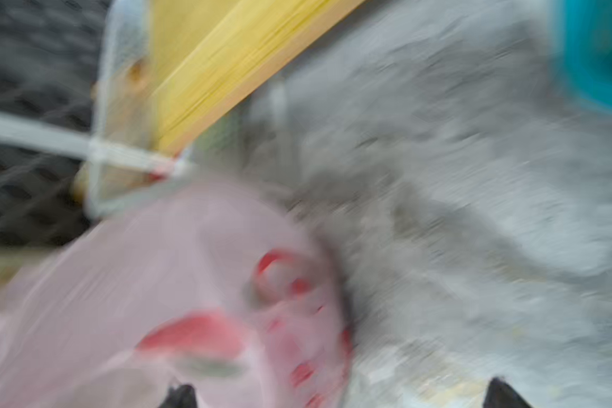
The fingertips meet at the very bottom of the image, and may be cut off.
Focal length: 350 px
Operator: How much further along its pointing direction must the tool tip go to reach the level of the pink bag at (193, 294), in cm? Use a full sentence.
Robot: Looking down the gripper's axis, the fingertips are behind the pink bag at (193, 294) by 11.9 cm.
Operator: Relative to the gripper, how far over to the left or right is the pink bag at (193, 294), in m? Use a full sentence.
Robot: The lateral move that lines the hand up with the pink bag at (193, 294) is 0.094 m left.
